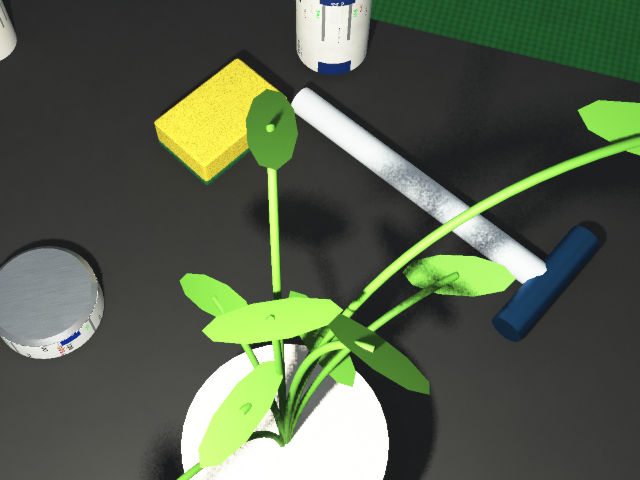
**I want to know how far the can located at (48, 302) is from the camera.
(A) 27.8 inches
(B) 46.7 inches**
A

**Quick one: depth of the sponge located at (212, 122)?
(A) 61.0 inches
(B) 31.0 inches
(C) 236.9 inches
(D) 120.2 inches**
B

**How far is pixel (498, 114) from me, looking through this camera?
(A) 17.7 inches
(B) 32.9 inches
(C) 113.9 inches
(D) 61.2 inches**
B

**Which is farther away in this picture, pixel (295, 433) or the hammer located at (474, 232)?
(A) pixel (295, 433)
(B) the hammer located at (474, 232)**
B

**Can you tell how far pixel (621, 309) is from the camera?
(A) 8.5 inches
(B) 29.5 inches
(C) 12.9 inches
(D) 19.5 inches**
B

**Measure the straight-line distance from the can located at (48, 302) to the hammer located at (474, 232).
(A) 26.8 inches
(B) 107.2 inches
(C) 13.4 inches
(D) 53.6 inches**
C

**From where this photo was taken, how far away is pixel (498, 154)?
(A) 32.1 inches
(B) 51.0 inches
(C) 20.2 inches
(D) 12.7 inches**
A

